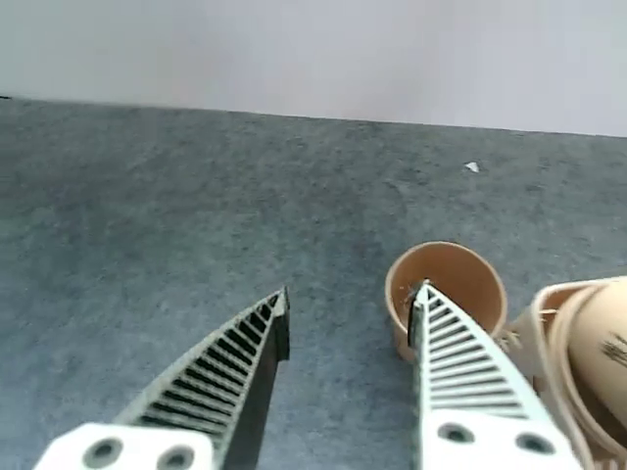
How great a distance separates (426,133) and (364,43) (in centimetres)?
11.3

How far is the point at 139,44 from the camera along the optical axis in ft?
1.326

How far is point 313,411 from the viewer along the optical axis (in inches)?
13.07

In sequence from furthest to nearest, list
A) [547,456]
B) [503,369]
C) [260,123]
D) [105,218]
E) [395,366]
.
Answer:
[260,123], [105,218], [395,366], [503,369], [547,456]

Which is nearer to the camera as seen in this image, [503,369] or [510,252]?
[503,369]

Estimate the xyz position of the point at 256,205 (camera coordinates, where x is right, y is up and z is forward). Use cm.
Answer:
(-5.3, 2.8, 41.2)

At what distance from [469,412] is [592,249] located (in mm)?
360

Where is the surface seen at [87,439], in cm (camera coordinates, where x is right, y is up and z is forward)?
(-3.8, -3.4, 7.4)

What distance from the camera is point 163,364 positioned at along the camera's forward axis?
353 millimetres

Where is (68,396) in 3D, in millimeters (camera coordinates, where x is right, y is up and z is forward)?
(-191, -126, 346)

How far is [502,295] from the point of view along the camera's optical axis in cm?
28.0

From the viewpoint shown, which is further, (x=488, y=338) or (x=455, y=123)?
(x=455, y=123)

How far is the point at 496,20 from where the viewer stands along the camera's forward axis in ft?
1.096

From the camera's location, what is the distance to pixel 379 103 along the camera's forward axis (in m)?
0.427

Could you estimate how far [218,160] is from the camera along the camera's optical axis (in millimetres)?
437

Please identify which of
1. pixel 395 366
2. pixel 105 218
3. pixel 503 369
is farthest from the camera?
pixel 105 218

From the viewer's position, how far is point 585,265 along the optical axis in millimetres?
370

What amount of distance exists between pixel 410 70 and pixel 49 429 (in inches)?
16.17

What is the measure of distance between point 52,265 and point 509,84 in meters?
0.433

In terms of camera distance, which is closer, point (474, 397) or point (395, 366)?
point (474, 397)

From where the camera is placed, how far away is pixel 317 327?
359mm

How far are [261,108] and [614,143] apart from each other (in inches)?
13.52

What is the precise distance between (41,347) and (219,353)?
334mm
